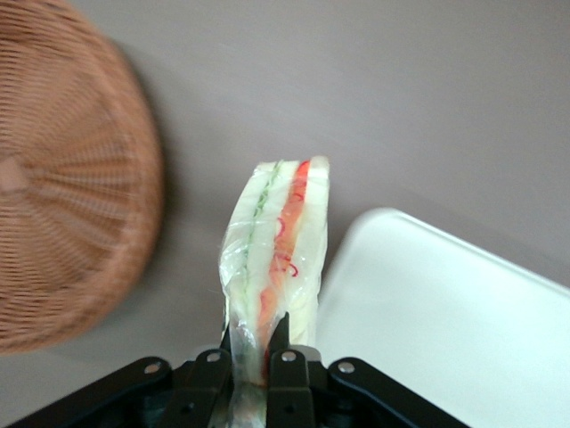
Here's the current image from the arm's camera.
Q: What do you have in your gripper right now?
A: I'm holding a sandwich wrapped in clear plastic.
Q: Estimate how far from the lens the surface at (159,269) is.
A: 31.9 centimetres
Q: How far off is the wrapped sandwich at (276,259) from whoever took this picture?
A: 15.1 centimetres
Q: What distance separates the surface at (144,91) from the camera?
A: 29.5 centimetres
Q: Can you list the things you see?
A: I see a round woven wicker basket or tray, a plastic-wrapped sandwich, and a white tray on a grey surface.
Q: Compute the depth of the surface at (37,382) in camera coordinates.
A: 34.5 centimetres
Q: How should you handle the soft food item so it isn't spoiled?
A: Grip it lightly to avoid squashing it.
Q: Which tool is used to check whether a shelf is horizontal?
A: A spirit level.
